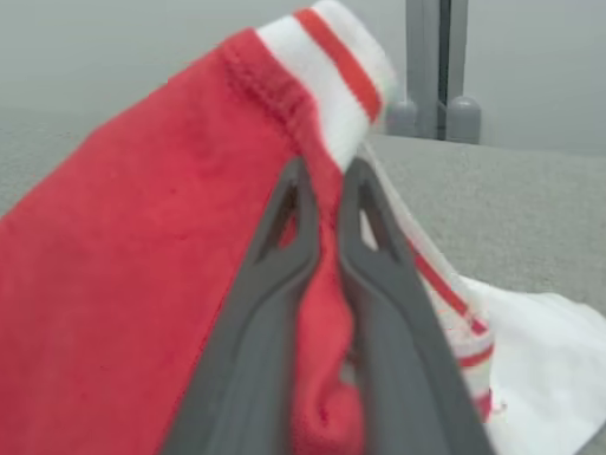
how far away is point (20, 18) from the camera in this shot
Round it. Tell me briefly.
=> Point (20, 18) appears at a camera distance of 78 centimeters.
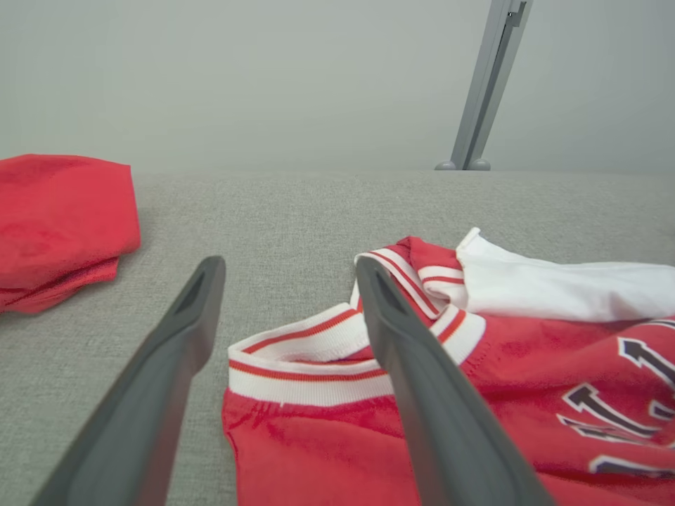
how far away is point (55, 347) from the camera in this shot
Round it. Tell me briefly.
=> Point (55, 347) appears at a camera distance of 18 centimeters.
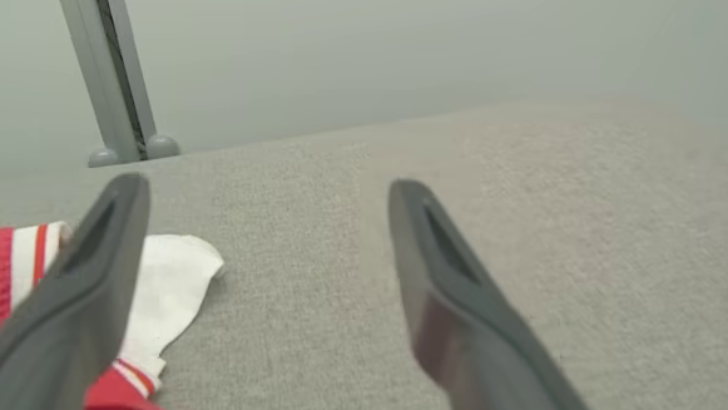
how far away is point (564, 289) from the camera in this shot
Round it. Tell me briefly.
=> Point (564, 289) appears at a camera distance of 28 centimeters.
